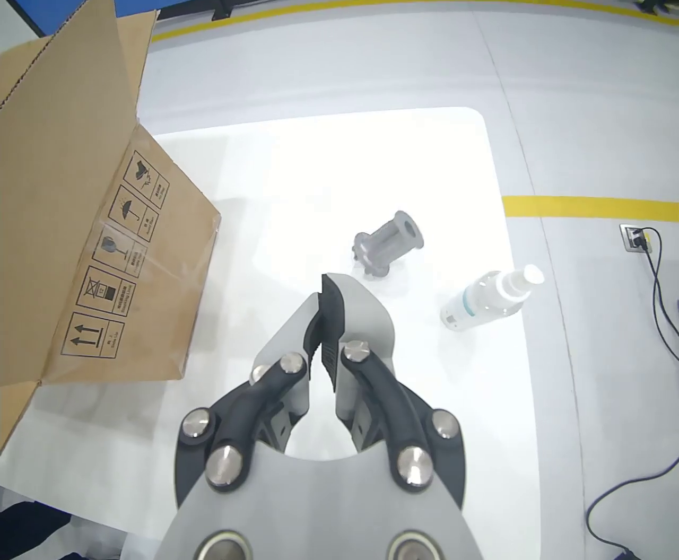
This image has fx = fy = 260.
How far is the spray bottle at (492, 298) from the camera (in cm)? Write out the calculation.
Real size ~ 3.8 cm
Opposite edges: (484, 274), (499, 318)
Size in the image = sqrt((499 - 484)**2 + (318 - 274)**2) = 46 px
Depth = focal length * real size / size in the image = 260 * 3.8 / 46 = 21.5 cm
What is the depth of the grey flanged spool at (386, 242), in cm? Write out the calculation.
Real size ~ 7.4 cm
Opposite edges: (360, 263), (414, 221)
Size in the image = sqrt((414 - 360)**2 + (263 - 221)**2) = 68 px
Depth = focal length * real size / size in the image = 260 * 7.4 / 68 = 28.3 cm
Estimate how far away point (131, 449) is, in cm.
31.1
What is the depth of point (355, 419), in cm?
9.2
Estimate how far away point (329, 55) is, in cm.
134.2
